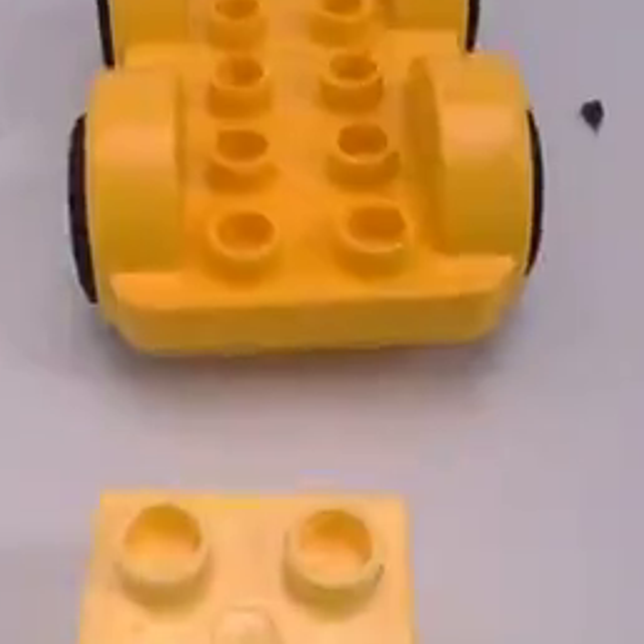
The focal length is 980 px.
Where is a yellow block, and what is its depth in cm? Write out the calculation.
Pixel: (310, 175)
Endpoints: (86, 125), (528, 104)
Apparent size = sqrt((528 - 86)^2 + (125 - 104)^2) = 442 px
Actual size ≈ 5.6 cm
Depth = focal length * actual size / apparent size = 980 * 5.6 / 442 = 12.4 cm
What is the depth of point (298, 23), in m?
0.151
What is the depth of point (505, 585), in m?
0.120
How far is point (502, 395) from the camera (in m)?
0.136
